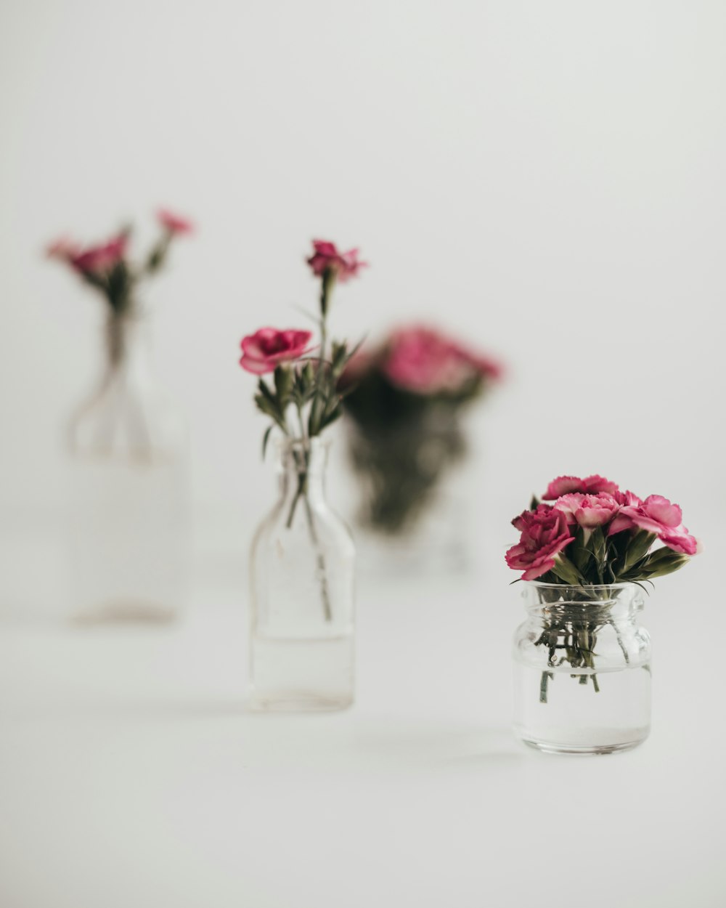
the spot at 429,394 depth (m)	1.304
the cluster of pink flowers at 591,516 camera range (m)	0.771
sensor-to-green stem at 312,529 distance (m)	0.882
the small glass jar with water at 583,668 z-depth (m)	0.787
